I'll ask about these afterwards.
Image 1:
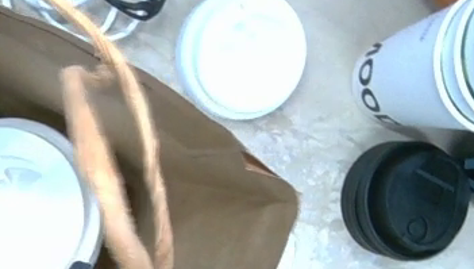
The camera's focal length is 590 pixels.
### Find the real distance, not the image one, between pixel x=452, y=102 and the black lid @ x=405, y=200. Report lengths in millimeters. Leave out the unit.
96

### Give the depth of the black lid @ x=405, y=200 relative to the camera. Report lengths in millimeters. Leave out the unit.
445

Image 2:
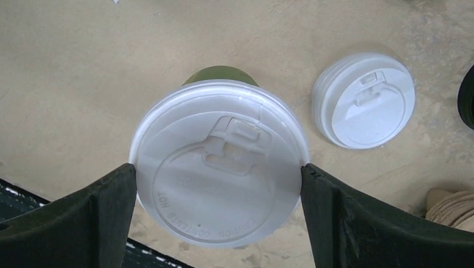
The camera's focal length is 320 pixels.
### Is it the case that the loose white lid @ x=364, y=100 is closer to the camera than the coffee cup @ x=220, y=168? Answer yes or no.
no

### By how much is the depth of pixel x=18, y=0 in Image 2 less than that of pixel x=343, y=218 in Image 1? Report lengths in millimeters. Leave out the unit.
207

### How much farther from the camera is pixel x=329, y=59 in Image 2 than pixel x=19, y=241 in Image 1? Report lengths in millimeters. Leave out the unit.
47

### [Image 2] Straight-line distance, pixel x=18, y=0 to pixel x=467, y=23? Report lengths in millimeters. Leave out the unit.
391

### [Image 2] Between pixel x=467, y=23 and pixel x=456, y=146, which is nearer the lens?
pixel x=467, y=23

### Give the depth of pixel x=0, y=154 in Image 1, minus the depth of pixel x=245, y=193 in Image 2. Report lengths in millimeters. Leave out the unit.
104

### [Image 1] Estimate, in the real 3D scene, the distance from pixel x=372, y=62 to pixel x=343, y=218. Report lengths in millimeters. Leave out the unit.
116

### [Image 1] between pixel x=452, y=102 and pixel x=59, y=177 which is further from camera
pixel x=452, y=102

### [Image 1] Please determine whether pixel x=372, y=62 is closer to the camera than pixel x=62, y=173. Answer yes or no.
no

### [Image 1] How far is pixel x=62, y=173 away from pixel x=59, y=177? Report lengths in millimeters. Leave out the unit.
2

